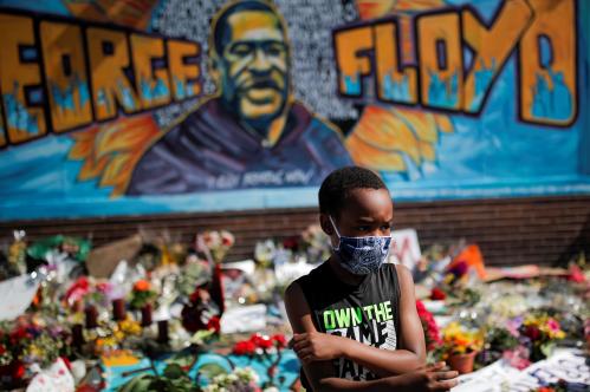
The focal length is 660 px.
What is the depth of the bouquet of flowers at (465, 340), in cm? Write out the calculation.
Endpoints: (441, 338), (484, 338)
Physical size ≈ 32.0 cm
Size in pixels = 484 − 441 = 43 px
Depth = focal length × physical size ÷ size in pixels = 660 × 32.0 ÷ 43 = 491.2 cm
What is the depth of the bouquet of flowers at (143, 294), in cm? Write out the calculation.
Endpoints: (141, 279), (141, 308)
Physical size ≈ 26.5 cm
Size in pixels = 308 − 279 = 29 px
Depth = focal length × physical size ÷ size in pixels = 660 × 26.5 ÷ 29 = 603.1 cm
